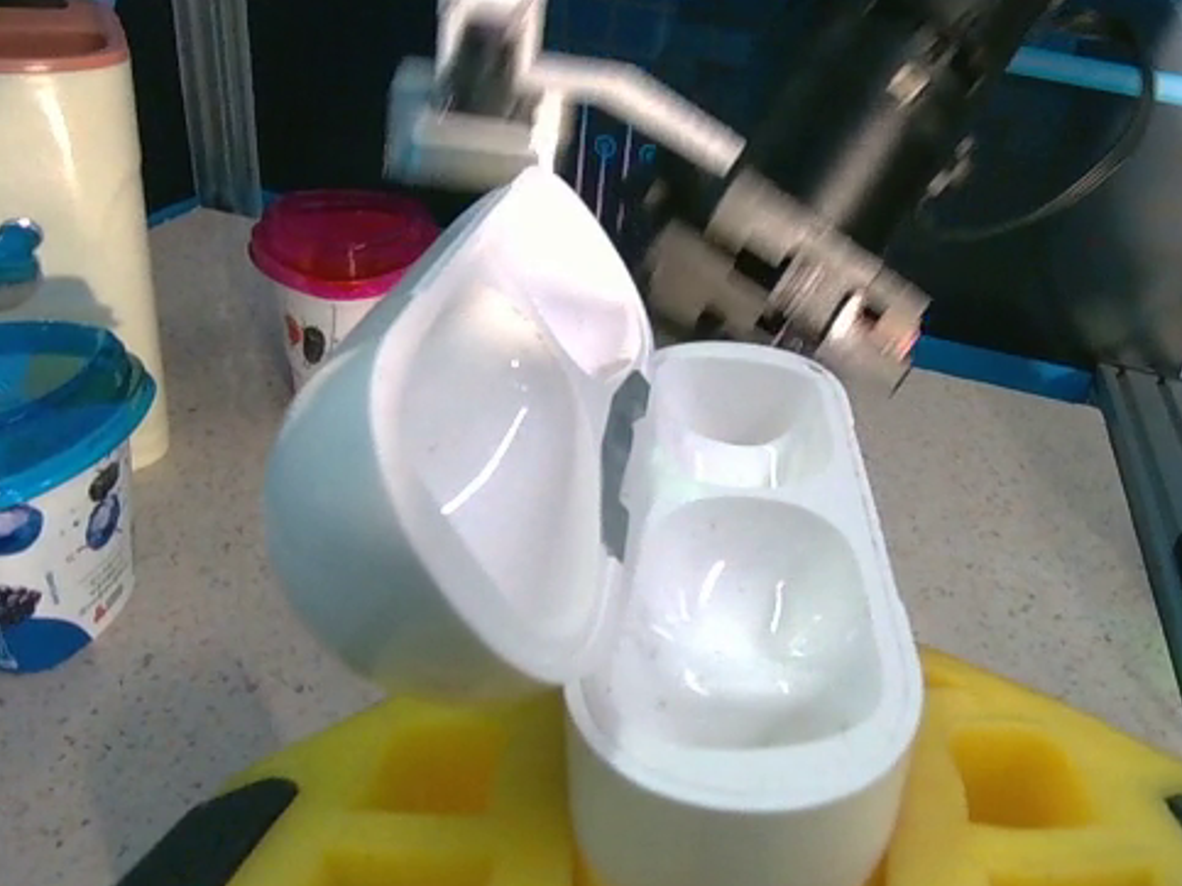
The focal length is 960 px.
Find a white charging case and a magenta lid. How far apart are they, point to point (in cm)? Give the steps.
White charging case: pixel (522, 500), depth ≈ 5.9 cm
Magenta lid: pixel (336, 243), depth ≈ 47.0 cm
Difference in the image plane ≈ 18.4 cm
Depth difference = 47.0 - 5.9 = 41.1 cm
Distance = sqrt(difference in the image plane^2 + depth difference^2) = sqrt(18.4^2 + 41.1^2) = 45.0 cm
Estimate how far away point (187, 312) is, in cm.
60.7
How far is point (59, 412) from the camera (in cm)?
33.0
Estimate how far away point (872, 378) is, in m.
0.217
